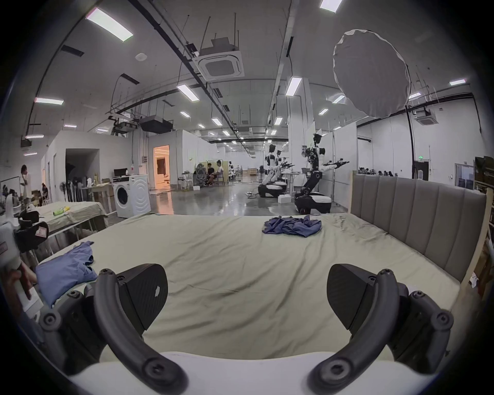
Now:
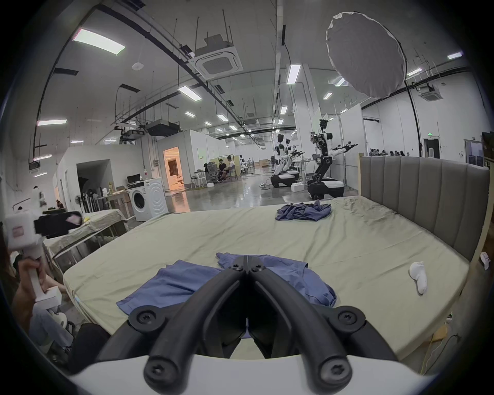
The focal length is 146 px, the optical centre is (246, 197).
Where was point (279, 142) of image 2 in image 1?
[270, 152]
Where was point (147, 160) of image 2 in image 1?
[136, 155]
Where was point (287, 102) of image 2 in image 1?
[282, 113]
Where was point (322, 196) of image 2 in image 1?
[308, 211]
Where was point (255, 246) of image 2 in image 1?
[240, 261]
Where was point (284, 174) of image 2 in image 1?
[272, 184]
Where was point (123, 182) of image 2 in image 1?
[109, 174]
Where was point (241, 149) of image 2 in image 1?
[231, 156]
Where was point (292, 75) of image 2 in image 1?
[291, 88]
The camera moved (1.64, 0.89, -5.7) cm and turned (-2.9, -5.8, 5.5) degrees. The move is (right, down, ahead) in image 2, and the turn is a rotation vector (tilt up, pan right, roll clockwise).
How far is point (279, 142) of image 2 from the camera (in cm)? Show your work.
Match in image 1: (270, 152)
Lens distortion: small
Without the rotation = (270, 152) rotated by (2.9, 5.8, -5.5) degrees = (281, 140)
Parallax in x = 281 − 279 = 2 px, too small to triangulate
Estimated depth ≈ 405.5 cm
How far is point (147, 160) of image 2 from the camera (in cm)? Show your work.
Match in image 1: (136, 155)
Lens distortion: too large to triangulate
Estimated depth ≈ 649.2 cm
